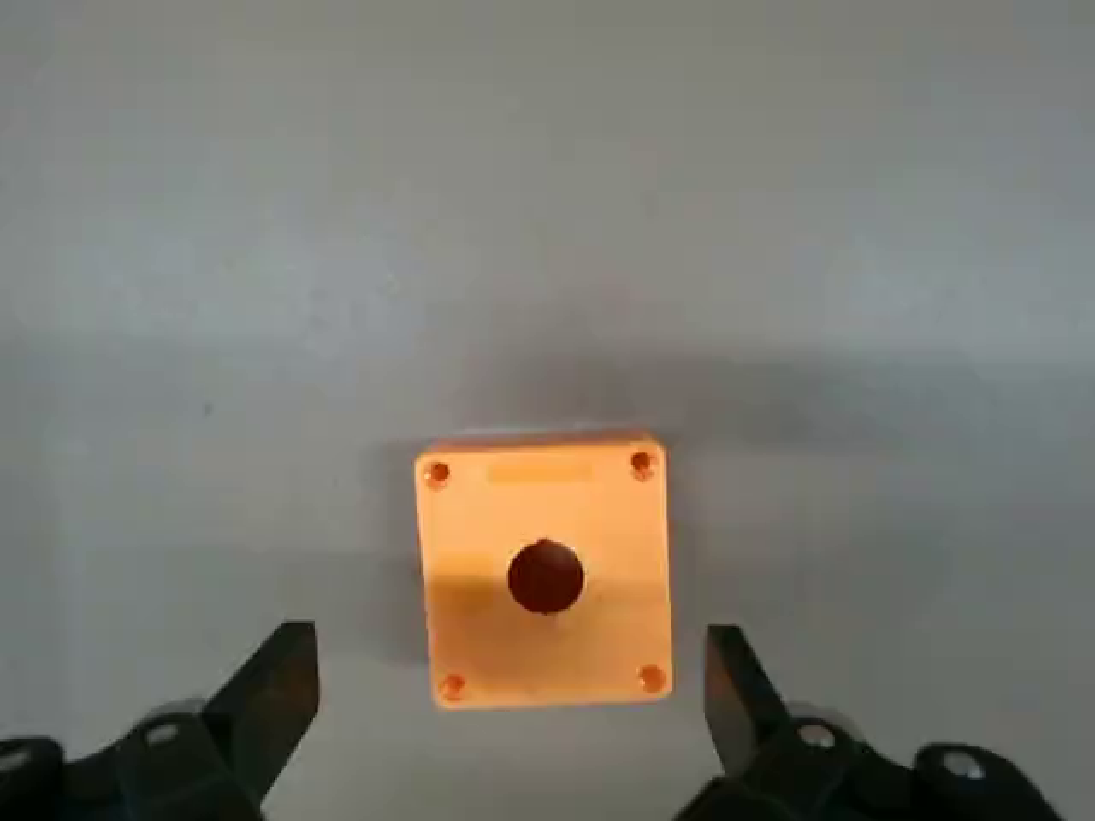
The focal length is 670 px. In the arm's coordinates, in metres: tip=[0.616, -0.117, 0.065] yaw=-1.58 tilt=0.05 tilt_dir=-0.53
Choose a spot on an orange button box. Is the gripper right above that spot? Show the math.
Orange button box: pixel (544, 567)
Going straight down, the gripper lands at: (521, 579)
Error right in the image ≈ 0.007 m
Error up in the image ≈ 0.001 m
Image right, in the arm's axes = (cos(yaw), sin(yaw)) = (cos(-1.58), sin(-1.58)) = (-0.009, -1.000)
Image up, in the arm's axes = (-sin(yaw), cos(yaw)) = (1.000, -0.009)
Move = error right × image right + error up × image up = 0.007 × (-0.009, -1.000) + 0.001 × (1.000, -0.009) = (0.001, -0.007) m
Goal = tip + move = (0.616, -0.117) + (0.001, -0.007) = (0.617, -0.124) m
Length of the move = √(0.001² + (-0.007)²) = 0.007 m
Lined up (within 0.02 m)? 0.007 < 0.02, so yes
